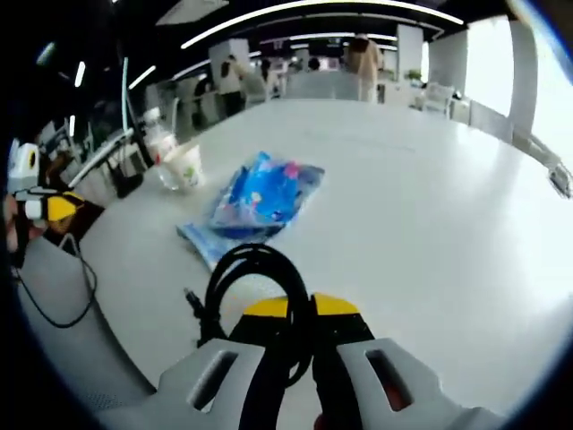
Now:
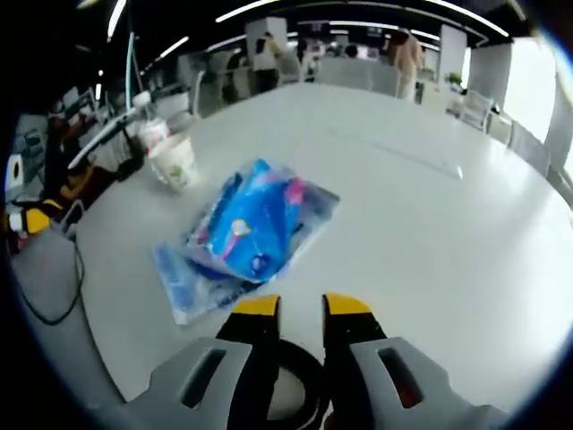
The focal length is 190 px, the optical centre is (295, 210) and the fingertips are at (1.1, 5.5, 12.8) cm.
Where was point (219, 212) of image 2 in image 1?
[238, 190]
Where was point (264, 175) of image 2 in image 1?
[266, 162]
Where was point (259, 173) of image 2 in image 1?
[262, 161]
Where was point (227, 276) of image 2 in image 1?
[253, 230]
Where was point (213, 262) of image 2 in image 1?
[240, 221]
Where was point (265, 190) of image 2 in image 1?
[270, 171]
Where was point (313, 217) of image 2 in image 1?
[307, 185]
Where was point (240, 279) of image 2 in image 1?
[264, 229]
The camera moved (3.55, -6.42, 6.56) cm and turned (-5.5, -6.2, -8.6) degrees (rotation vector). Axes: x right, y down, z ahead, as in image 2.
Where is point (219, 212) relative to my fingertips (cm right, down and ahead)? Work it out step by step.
Match in image 1: (238, 190)
Lens distortion: small
Corrected for the turn = (238, 190) rotated by (5.5, 6.2, 8.6) degrees = (264, 165)
Disparity in y = 165 - 212 = -47 px
Pixels from centre = 165 - 210 = -45 px
Depth = (focal length * move down - pixels from centre * move ahead) / disparity = (190 * (-6.42) - (-45) * 6.56) / (-47) = (-1219.8 - (-295.2)) / (-47) = -924.6 / (-47) = 19.7 cm
Right of the camera ~ -8.4 cm
Down from the camera ~ 0.3 cm
Offset = (right, down, depth) - fingertips = (-8.4, 0.3, 19.7) - (1.1, 5.5, 12.8) = (-9.5, -5.2, 6.9) cm
Between the fingers? no
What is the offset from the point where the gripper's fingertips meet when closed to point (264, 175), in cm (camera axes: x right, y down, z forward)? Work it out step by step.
Match in image 1: (266, 162)
Lens distortion: small
Corrected for the turn = (266, 162) rotated by (5.5, 6.2, 8.6) degrees = (295, 140)
Disparity in y = 140 - 175 = -35 px
Pixels from centre = 140 - 210 = -70 px
Depth = (focal length * move down - pixels from centre * move ahead) / disparity = (190 * (-6.42) - (-70) * 6.56) / (-35) = (-1219.8 - (-459.2)) / (-35) = -760.6 / (-35) = 21.7 cm
Right of the camera ~ -3.7 cm
Down from the camera ~ -4.1 cm
Offset = (right, down, depth) - fingertips = (-3.7, -4.1, 21.7) - (1.1, 5.5, 12.8) = (-4.8, -9.6, 8.9) cm
Between the fingers? no
